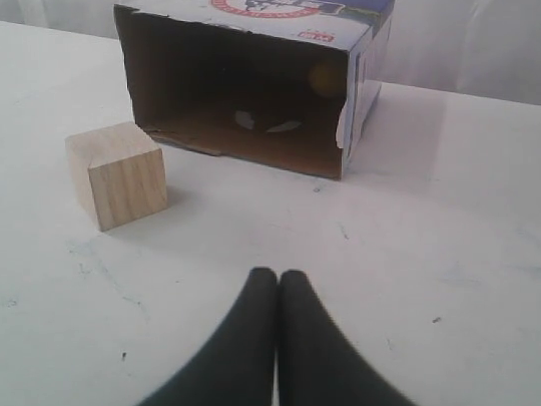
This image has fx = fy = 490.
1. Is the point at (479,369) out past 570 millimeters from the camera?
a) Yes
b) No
b
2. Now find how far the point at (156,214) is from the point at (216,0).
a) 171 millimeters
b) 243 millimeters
b
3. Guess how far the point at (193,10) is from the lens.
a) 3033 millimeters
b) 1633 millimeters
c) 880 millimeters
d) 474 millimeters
d
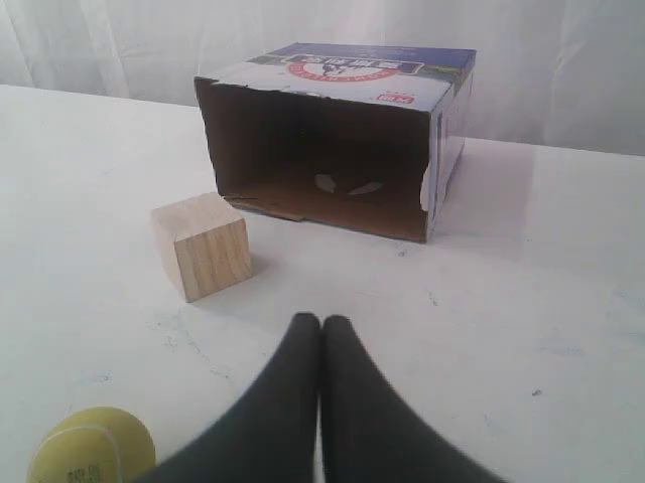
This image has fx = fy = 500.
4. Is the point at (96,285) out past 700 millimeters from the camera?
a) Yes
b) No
b
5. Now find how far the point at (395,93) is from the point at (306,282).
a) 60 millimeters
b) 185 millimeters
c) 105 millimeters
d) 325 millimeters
b
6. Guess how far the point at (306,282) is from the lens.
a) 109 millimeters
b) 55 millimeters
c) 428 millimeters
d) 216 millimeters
c
